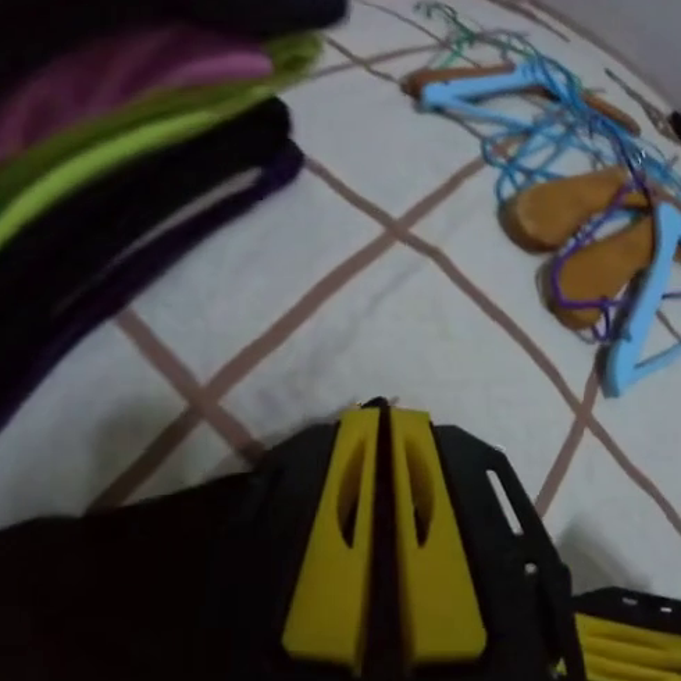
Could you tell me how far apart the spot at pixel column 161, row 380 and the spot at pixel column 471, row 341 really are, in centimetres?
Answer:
~23.7 centimetres.
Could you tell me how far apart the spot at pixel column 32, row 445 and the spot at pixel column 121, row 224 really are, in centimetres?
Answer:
~16.7 centimetres.
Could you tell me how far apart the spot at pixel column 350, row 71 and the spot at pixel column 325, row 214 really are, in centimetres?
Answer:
~28.0 centimetres.
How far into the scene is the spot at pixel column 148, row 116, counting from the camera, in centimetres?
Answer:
~16.5 centimetres.
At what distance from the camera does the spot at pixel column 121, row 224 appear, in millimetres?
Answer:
~191 millimetres.
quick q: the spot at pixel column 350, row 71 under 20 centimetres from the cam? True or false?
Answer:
False.
